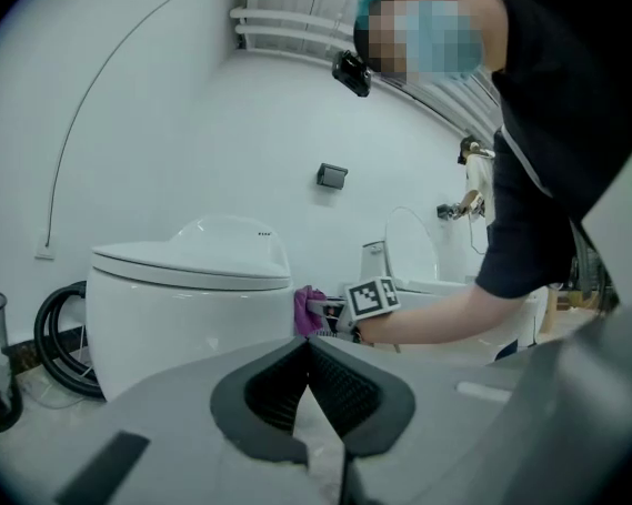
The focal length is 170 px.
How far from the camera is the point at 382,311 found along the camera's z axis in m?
0.267

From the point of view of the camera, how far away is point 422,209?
1292 mm

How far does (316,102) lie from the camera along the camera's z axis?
112.2cm

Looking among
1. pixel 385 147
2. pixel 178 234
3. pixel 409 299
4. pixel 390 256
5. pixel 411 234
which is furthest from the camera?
pixel 385 147

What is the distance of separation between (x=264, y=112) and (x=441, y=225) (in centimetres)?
176.4

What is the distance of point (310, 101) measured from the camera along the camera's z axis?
1110mm

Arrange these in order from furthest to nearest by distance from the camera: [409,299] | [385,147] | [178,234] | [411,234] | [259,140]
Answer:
[385,147] > [259,140] > [411,234] > [409,299] > [178,234]

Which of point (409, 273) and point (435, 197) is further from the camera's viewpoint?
point (435, 197)

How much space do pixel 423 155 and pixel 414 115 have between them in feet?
1.996

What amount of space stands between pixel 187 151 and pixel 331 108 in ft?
3.823

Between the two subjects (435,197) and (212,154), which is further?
(435,197)

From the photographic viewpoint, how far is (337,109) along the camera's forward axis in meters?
1.164

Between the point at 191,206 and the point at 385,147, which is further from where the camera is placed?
the point at 385,147

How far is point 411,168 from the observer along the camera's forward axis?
1297mm

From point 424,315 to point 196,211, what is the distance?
1133 mm

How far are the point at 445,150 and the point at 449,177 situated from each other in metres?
0.393

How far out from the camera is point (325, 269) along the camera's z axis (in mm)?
1018

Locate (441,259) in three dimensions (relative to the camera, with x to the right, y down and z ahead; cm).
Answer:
(113.4, 5.7, 132.6)

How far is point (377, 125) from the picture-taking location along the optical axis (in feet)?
4.106

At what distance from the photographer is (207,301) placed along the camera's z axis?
13.8 cm

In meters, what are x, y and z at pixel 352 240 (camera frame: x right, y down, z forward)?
(0.240, -0.080, 1.084)

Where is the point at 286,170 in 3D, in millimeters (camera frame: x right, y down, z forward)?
(-189, -532, 1006)

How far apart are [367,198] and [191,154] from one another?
4.068ft
